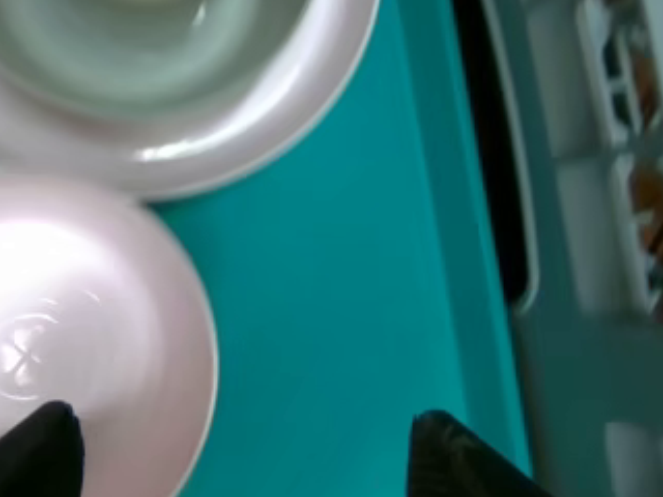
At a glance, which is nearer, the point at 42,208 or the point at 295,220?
the point at 42,208

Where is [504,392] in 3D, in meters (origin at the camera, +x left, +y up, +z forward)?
(-0.063, -0.053, 0.265)

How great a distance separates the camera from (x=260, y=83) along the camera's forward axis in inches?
9.33

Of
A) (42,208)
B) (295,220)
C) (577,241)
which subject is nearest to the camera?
(42,208)

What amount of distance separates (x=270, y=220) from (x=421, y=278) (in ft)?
0.210

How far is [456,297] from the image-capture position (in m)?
0.272

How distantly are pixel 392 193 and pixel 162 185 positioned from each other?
0.091 metres

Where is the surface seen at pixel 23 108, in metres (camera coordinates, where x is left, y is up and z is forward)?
(0.108, 0.049, 0.223)

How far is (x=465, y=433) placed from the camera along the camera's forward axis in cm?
8.8

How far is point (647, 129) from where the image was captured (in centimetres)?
20.3

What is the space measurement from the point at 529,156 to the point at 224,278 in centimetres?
11.6

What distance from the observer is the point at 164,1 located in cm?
22.8

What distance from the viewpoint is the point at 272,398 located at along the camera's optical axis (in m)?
0.255

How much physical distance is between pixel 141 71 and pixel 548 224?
0.151m

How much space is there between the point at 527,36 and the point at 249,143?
101 millimetres

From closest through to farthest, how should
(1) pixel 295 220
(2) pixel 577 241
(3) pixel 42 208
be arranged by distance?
1. (3) pixel 42 208
2. (2) pixel 577 241
3. (1) pixel 295 220

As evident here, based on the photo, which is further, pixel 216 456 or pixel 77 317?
pixel 216 456

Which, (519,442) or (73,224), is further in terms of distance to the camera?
(519,442)

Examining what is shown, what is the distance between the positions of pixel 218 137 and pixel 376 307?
89 mm

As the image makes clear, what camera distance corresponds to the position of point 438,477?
87 mm

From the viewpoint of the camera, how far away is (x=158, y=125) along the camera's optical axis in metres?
0.230

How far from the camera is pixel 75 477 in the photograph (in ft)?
0.306

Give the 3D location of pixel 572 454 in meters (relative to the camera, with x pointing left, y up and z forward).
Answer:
(-0.083, -0.071, 0.251)
